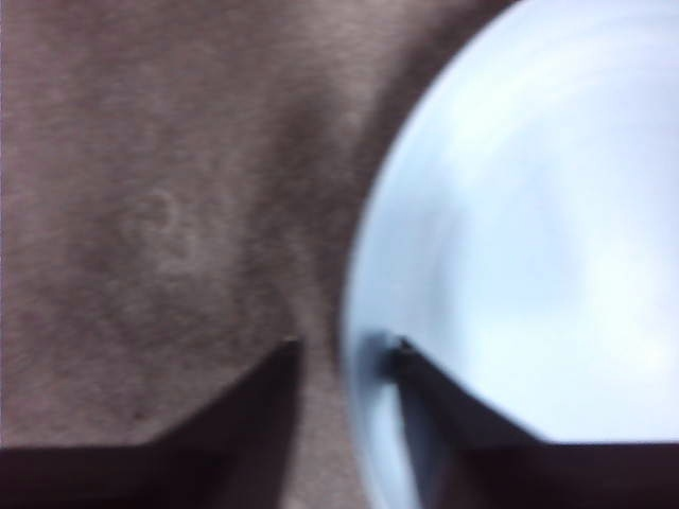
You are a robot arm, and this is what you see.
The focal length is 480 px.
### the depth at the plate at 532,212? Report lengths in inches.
It's about 5.4 in away.

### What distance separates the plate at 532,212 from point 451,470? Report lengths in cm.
Around 7.6 cm.

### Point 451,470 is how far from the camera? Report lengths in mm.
That's 94 mm.

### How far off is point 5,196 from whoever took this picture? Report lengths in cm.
Looks like 12.4 cm.

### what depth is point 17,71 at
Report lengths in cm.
Approximately 12.3 cm.

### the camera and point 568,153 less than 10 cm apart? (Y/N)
N

